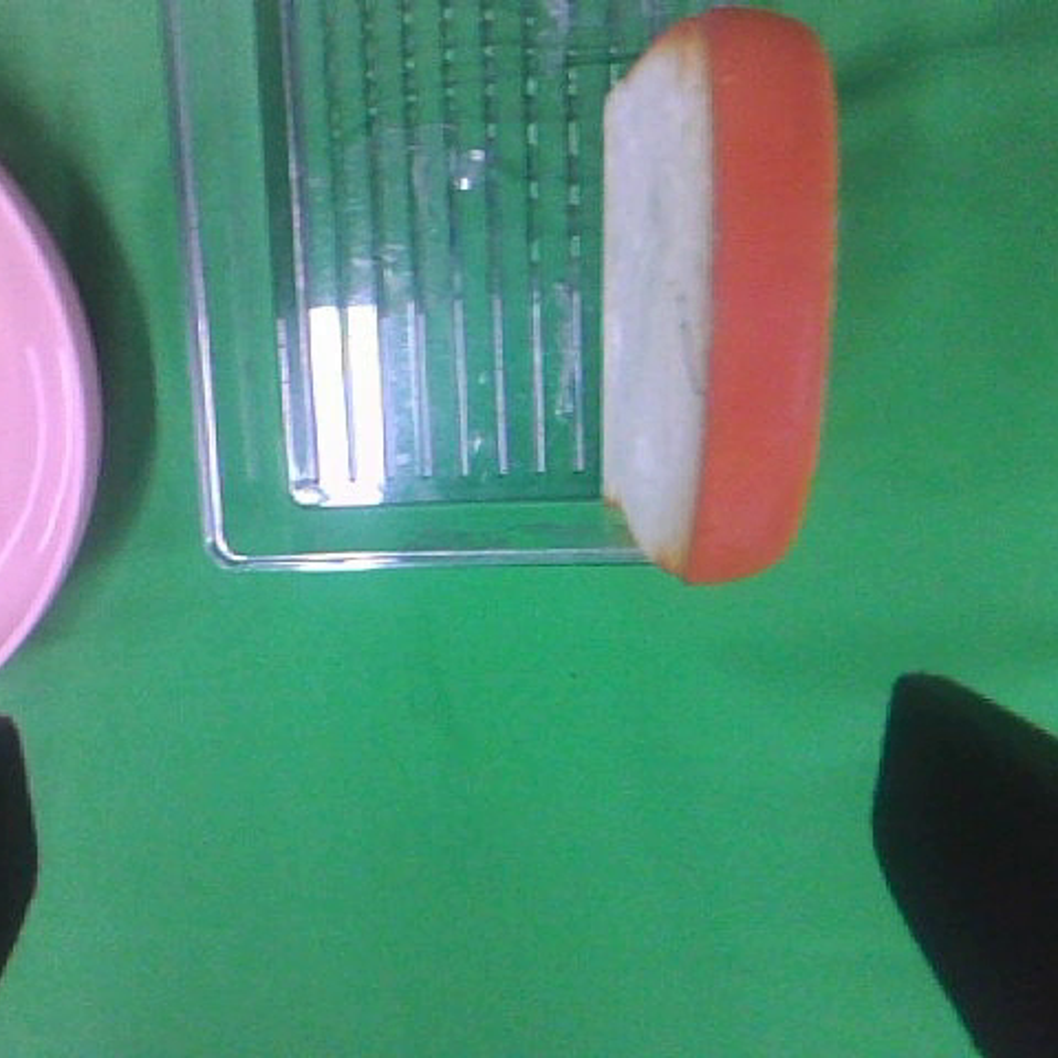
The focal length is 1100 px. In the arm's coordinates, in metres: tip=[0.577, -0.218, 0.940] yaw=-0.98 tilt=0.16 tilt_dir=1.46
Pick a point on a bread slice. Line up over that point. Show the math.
Bread slice: pixel (719, 122)
Where the gripper would land: (502, 423)
Gap right in the picture ≈ 0.035 m
Gap up in the picture ≈ 0.072 m
Picture right, in the arm's axes = (cos(yaw), sin(yaw)) = (cos(-0.98), sin(-0.98)) = (0.557, -0.830)
Picture up, in the arm's axes = (-sin(yaw), cos(yaw)) = (0.830, 0.557)
Move = gap right * picture right + gap up * picture up = 0.035 * (0.557, -0.830) + 0.072 * (0.830, 0.557) = (0.079, 0.011) m
New position = tip + move = (0.577, -0.218) + (0.079, 0.011) = (0.656, -0.207) m
Length of the move = sqrt(0.079^2 + 0.011^2) = 0.080 m
Already lined up (within 0.02 m)? 0.080 >= 0.02, so no
